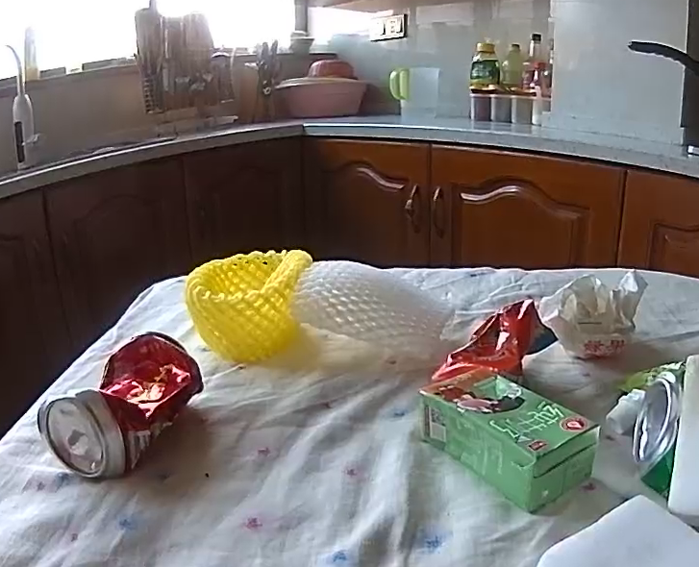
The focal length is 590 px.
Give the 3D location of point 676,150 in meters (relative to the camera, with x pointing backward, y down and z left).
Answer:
(-0.941, -0.266, -0.568)

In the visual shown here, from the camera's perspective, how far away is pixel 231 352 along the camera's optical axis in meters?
0.419

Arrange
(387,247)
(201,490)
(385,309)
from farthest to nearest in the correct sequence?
(387,247), (385,309), (201,490)

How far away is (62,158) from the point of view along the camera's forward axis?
149.4 cm

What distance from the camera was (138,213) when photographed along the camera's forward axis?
1329mm

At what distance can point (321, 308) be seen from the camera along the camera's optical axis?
1.295 ft

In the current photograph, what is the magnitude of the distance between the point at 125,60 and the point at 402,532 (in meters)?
1.788

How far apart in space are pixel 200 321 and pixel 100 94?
1.461 meters

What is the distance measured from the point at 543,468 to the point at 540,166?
933 mm

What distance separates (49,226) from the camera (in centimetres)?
118.6

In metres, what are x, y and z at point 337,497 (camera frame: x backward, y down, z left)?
(-0.268, 0.100, 0.007)

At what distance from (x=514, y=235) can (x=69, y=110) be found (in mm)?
1277

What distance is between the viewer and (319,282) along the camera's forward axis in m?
0.407

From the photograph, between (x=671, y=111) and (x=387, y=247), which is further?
(x=387, y=247)

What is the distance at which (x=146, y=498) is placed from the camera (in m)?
0.275

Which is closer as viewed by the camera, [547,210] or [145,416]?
[145,416]

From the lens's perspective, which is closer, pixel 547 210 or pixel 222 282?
pixel 222 282

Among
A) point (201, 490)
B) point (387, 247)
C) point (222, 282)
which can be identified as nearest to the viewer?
point (201, 490)

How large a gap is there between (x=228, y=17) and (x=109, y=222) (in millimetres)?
1117

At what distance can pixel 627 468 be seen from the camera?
0.270 m

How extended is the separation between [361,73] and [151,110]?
0.813 meters

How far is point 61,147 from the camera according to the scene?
4.990ft

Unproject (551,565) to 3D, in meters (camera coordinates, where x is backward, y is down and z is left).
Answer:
(-0.192, 0.104, -0.073)
